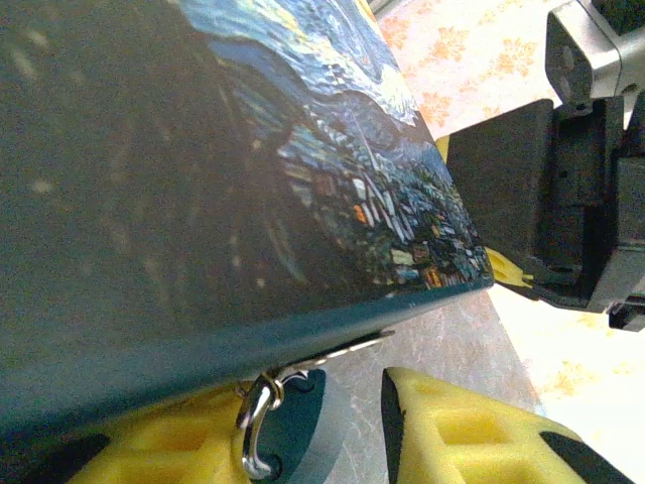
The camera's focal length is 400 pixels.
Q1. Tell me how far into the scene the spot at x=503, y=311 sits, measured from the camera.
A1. 0.556 m

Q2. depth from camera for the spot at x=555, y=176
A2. 0.131 m

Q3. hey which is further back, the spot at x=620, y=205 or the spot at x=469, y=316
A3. the spot at x=469, y=316

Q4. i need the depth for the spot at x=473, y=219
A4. 0.133 m

